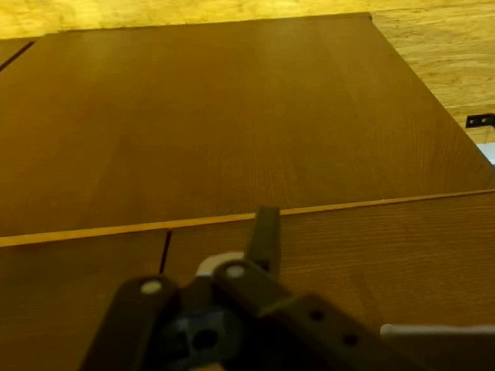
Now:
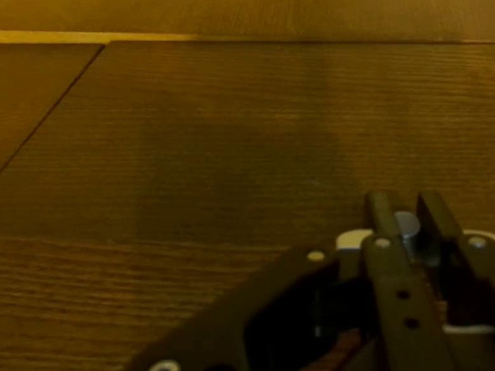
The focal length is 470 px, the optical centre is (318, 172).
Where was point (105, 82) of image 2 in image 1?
[186, 260]
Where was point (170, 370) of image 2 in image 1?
on the gripper
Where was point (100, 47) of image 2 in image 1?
[168, 232]
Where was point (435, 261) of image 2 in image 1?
on the gripper
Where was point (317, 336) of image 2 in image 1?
on the gripper
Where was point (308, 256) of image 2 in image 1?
on the gripper
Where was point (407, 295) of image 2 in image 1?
on the gripper
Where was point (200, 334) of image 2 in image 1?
on the gripper
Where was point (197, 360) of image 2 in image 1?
on the gripper
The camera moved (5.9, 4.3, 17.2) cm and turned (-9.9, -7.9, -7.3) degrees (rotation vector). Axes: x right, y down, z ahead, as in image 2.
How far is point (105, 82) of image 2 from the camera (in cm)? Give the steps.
In image 1: (186, 260)
Lens distortion: small
With the camera's turn undone = (186, 260) rotated by (9.9, 7.9, 7.3) degrees = (251, 164)
Parallax in x = 251 - 105 = 146 px
Pixels from centre = 251 - 318 = -67 px
Depth = (focal length * move right - pixels from centre * move ahead) / parallax = (470 * 5.9 - (-67) * 17.2) / 146 = (2773 - (-1152.4)) / 146 = 3925.4 / 146 = 26.9 cm
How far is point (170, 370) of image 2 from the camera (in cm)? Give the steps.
In image 1: it moves with the camera, so can't triangulate
Depth ≈ 8.4 cm
